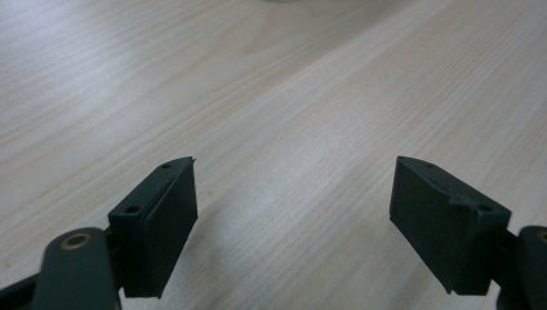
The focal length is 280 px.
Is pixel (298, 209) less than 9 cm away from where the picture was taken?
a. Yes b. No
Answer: b
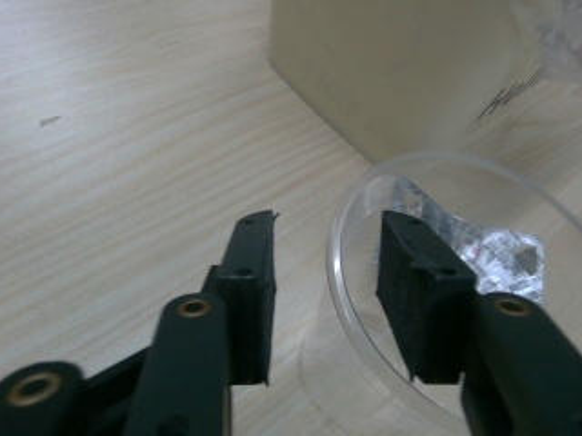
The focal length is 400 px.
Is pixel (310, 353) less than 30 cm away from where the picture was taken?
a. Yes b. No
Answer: a
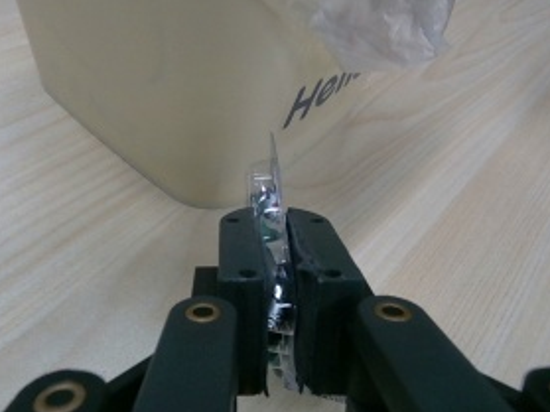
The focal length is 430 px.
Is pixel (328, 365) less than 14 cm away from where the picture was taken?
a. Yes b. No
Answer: a
